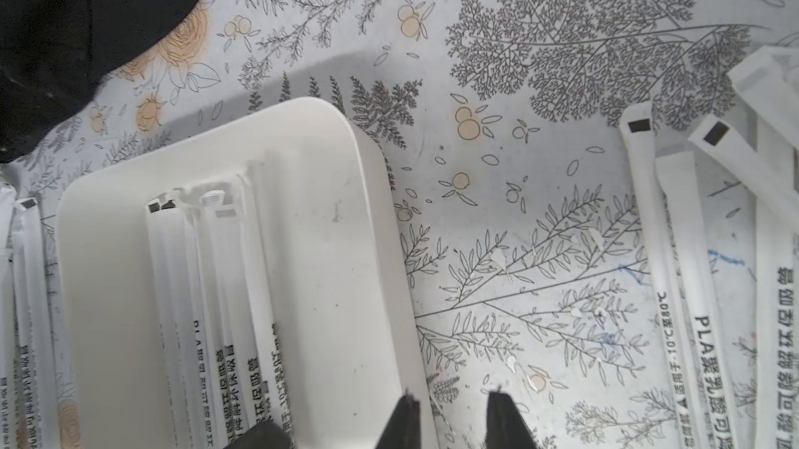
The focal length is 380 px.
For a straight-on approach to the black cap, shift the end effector 241mm to the left and 74mm up.
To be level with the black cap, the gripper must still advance 165mm.
